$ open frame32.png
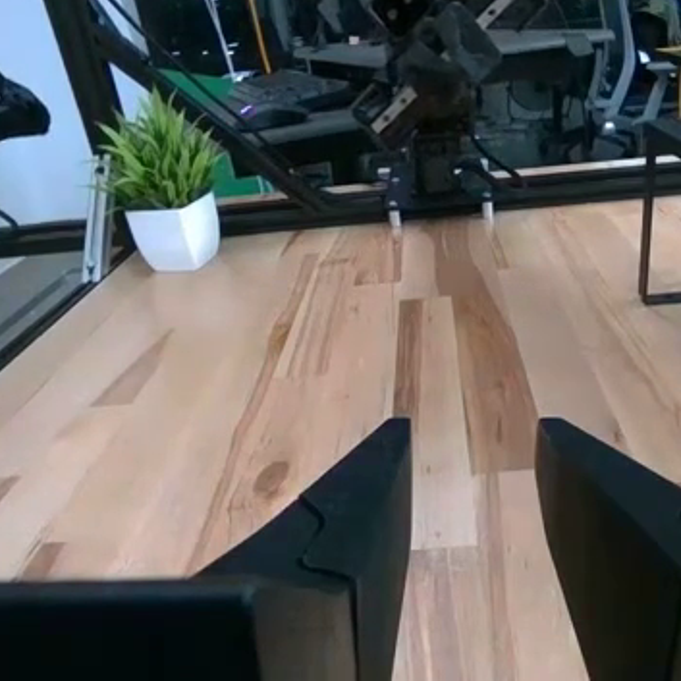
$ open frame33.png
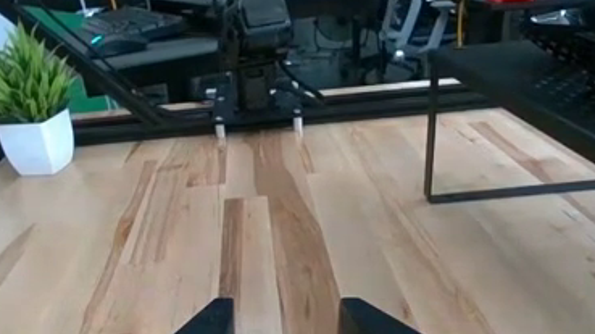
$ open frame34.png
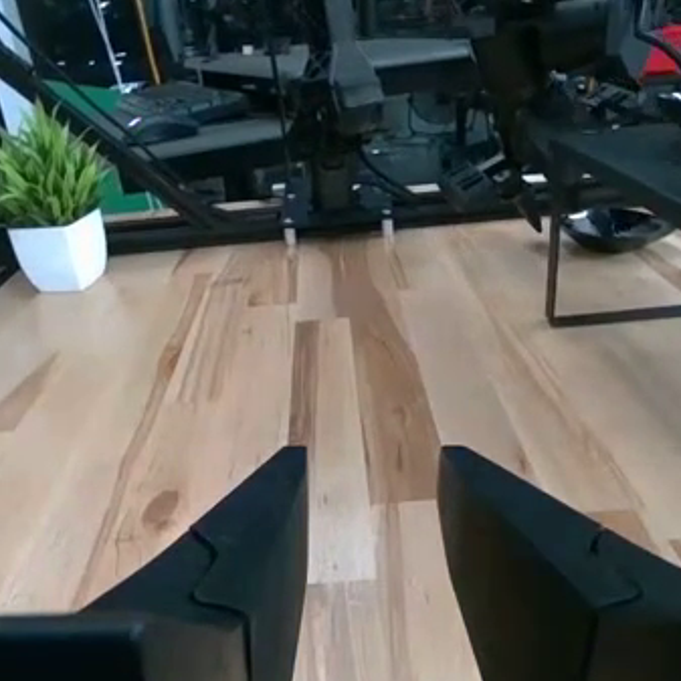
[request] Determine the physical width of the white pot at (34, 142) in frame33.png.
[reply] 8 centimeters
